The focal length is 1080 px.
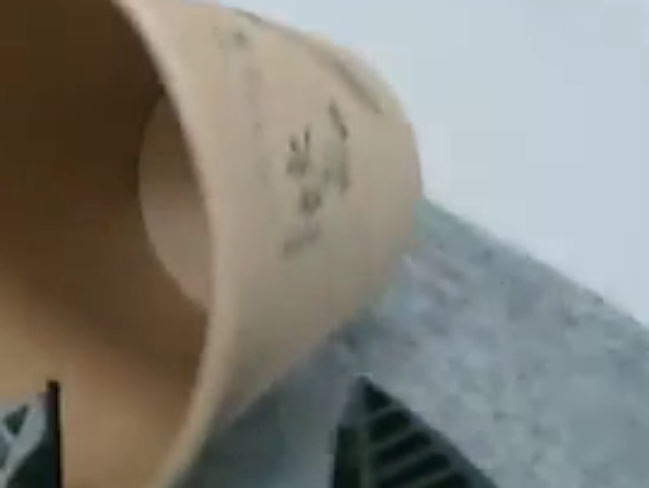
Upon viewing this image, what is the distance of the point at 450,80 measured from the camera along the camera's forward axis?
0.25 m

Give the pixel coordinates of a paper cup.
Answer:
(10, 191)

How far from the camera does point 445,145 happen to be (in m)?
0.26

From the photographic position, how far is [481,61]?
25.1cm

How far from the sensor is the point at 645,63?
0.24m

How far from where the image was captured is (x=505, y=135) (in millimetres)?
253
